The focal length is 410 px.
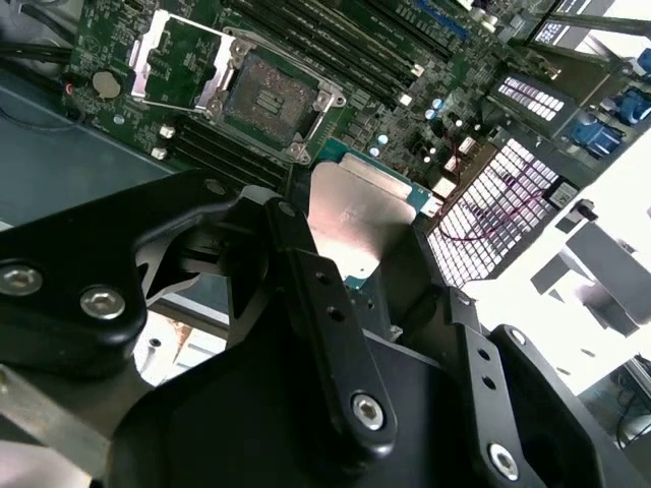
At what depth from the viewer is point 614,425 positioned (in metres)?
2.00

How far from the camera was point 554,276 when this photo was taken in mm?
385

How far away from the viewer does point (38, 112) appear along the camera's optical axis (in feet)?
1.00

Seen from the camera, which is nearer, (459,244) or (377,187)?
(377,187)

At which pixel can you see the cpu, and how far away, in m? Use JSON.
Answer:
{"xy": [351, 208], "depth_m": 0.146}

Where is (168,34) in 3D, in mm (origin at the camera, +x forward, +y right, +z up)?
(291, -113, 151)

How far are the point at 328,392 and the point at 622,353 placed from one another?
58.5cm

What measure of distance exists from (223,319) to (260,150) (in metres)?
0.16

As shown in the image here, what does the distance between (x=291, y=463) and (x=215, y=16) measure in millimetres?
306

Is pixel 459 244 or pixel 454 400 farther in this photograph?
pixel 459 244

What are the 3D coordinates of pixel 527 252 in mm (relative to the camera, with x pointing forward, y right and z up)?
(212, 107, -6)

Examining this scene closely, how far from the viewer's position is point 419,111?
0.32m

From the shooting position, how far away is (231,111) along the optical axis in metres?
0.32

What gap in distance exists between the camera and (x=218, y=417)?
58 millimetres

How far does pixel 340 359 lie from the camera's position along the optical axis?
0.07m

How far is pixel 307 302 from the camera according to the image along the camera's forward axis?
0.08m

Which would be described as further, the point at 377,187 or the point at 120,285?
the point at 377,187

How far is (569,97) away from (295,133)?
0.627ft
